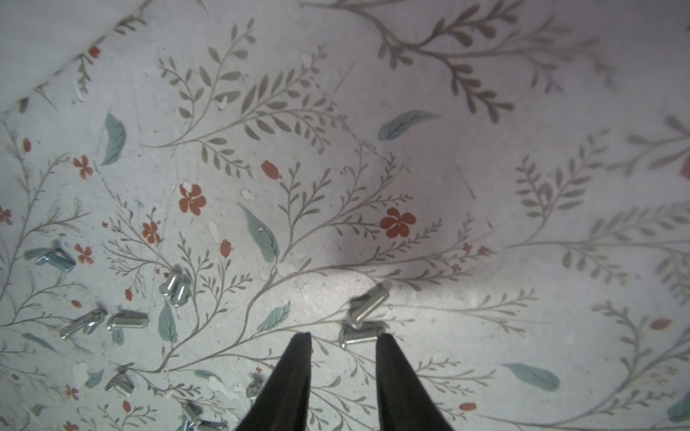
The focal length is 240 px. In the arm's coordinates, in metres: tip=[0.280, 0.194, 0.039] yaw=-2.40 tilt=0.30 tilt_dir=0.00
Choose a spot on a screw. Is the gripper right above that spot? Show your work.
Screw: at (358, 313)
Spot straight below the gripper: (356, 301)
Error right in the picture: about 0.002 m
Error up in the picture: about -0.006 m
Picture right, in the arm's axes = (cos(yaw), sin(yaw)) = (cos(-2.40), sin(-2.40)) = (-0.737, -0.675)
Picture up, in the arm's axes = (-sin(yaw), cos(yaw)) = (0.675, -0.737)
Move = error right * picture right + error up * picture up = 0.002 * (-0.737, -0.675) + (-0.006) * (0.675, -0.737) = (-0.006, 0.003) m
New position = tip + move = (0.280, 0.194) + (-0.006, 0.003) = (0.274, 0.197) m
Distance to move = sqrt((-0.006)^2 + 0.003^2) = 0.007 m
Lined up (within 0.02 m)? 0.007 < 0.02, so yes
